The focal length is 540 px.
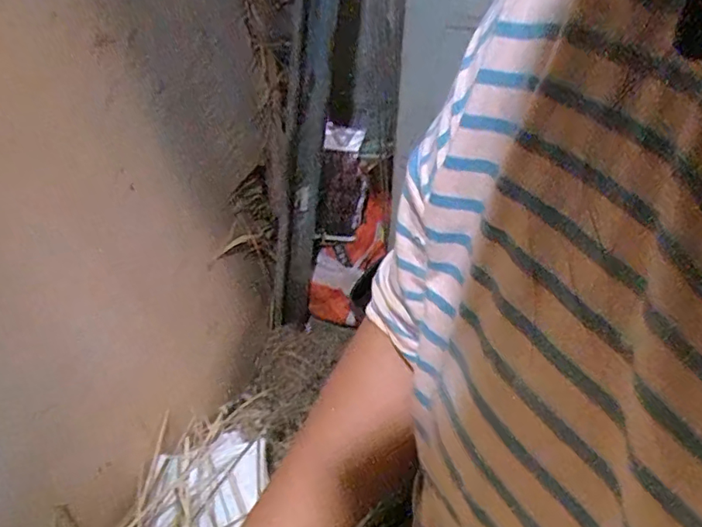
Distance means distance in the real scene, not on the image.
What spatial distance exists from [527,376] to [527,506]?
0.166 feet

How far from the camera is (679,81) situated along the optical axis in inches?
7.07

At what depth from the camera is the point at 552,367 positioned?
0.204m

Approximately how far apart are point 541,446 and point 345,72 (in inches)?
50.77

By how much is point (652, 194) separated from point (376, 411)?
236 mm

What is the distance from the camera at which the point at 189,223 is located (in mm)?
1135

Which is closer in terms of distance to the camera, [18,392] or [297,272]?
[18,392]

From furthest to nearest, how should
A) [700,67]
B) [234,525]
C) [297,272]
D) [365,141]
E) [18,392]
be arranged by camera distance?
[365,141], [297,272], [234,525], [18,392], [700,67]

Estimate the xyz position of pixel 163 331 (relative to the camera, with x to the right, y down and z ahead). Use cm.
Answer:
(-39.5, 14.3, 113.5)

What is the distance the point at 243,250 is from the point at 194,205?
150mm

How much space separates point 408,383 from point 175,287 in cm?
83.0

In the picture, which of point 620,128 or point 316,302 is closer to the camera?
point 620,128

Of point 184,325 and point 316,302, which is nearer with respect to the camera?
point 184,325

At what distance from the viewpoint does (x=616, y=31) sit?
0.195 metres

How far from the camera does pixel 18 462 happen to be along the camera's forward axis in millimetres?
696

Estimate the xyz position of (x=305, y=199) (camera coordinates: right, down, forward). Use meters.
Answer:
(-0.122, -0.172, 1.448)

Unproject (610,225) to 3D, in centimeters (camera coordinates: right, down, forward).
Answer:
(9.4, -1.4, 19.4)

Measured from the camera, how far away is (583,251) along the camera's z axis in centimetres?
19.9

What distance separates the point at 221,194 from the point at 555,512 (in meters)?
1.128

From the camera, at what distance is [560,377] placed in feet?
0.662

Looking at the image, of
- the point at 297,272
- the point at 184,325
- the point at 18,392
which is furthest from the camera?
the point at 297,272

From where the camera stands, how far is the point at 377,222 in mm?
1538

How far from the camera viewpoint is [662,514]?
17.3cm
